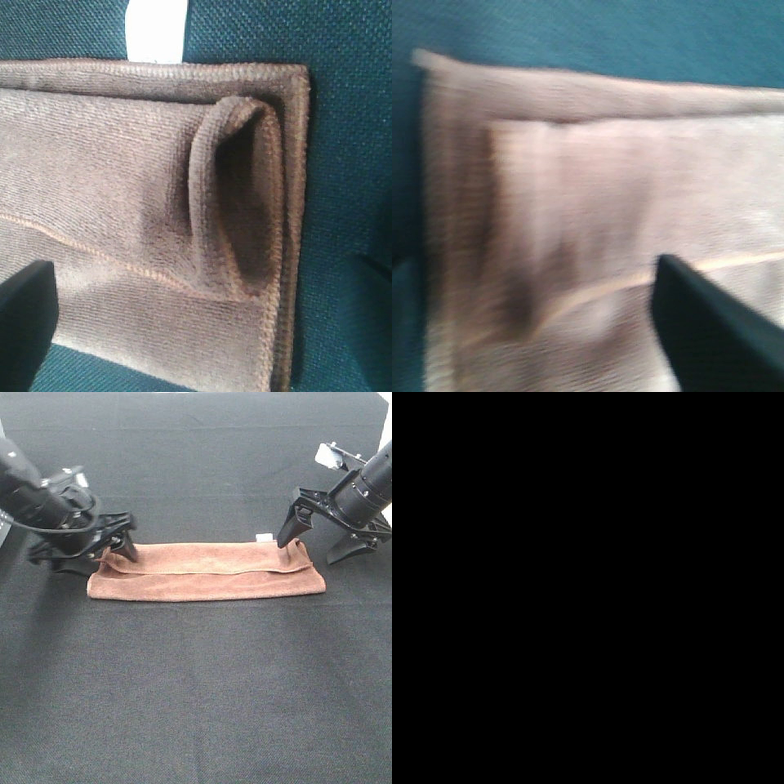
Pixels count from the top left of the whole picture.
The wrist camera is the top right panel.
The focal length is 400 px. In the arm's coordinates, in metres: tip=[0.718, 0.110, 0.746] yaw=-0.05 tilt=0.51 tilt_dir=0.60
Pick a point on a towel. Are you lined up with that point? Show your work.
Towel: at (601, 204)
Spot straight below the gripper: (518, 272)
Offset right in the image ~ 0.033 m
Offset up in the image ~ 0.021 m
Image right, in the arm's axes = (cos(yaw), sin(yaw)) = (cos(-0.05), sin(-0.05)) = (0.999, -0.050)
Image up, in the arm's axes = (-sin(yaw), cos(yaw)) = (0.050, 0.999)
Move = offset right * image right + offset up * image up = 0.033 * (0.999, -0.050) + 0.021 * (0.050, 0.999) = (0.034, 0.019) m
Goal = tip + move = (0.718, 0.110) + (0.034, 0.019) = (0.752, 0.129) m
Length of the move = sqrt(0.034**2 + 0.019**2) = 0.039 m
Lined up (within 0.02 m)? 0.039 >= 0.02, so no
